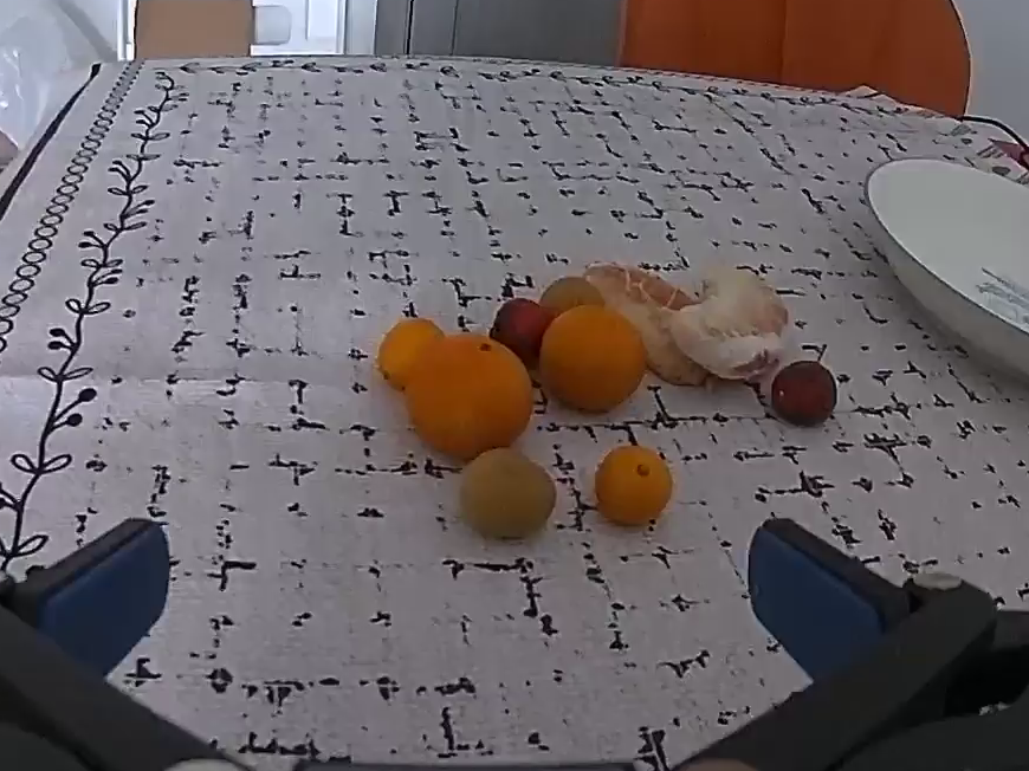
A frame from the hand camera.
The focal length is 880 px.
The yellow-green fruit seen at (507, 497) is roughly 2.8 cm across.
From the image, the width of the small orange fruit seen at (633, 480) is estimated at 2.5 cm.
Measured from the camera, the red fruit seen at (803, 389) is 31.4 cm away.
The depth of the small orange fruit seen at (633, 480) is 26.5 cm.
